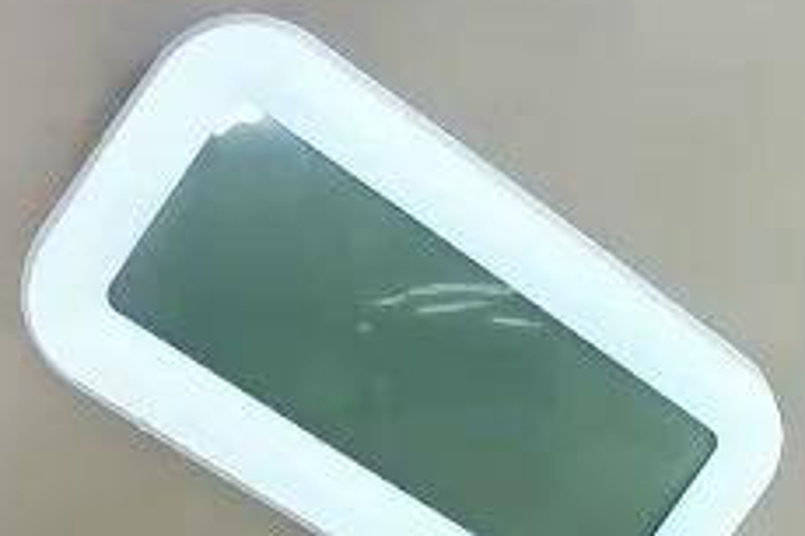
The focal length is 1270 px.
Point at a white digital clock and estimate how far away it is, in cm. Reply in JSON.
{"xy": [278, 271], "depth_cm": 20.6}
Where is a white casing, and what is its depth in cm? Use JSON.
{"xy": [232, 71], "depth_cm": 19.5}
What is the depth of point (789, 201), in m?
0.281
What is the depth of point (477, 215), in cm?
21.3
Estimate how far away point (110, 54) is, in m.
0.229
